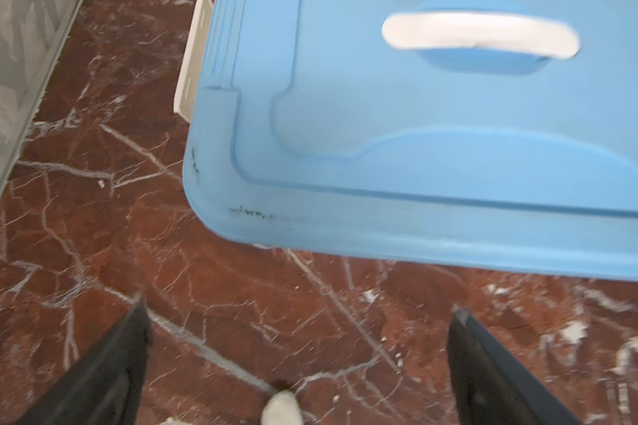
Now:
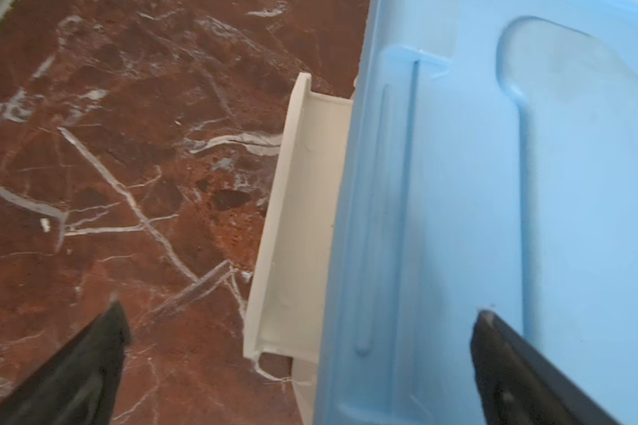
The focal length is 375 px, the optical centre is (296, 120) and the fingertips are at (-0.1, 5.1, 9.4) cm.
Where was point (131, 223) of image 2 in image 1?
[155, 171]
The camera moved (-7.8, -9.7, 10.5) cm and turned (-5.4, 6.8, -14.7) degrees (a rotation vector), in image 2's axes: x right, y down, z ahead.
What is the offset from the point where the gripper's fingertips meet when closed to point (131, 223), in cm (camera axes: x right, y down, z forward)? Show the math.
Same point in image 1: (155, 171)
Lens distortion: small
With the camera's turn undone = (155, 171) rotated by (5.4, -6.8, 14.7) degrees = (98, 92)
Parallax in y = 92 - 223 = -131 px
Pixels from centre = 92 - 120 = -28 px
Depth = (focal length * move down - pixels from centre * move ahead) / parallax = (375 * (-9.7) - (-28) * 10.5) / (-131) = (-3637.5 - (-294)) / (-131) = -3343.5 / (-131) = 25.5 cm
Right of the camera ~ -11.3 cm
Down from the camera ~ 6.6 cm
From the fingertips = (right, down, depth) - fingertips = (-11.3, 6.6, 25.5) - (-0.1, 5.1, 9.4) = (-11.2, 1.5, 16.1) cm
Between the fingers? no
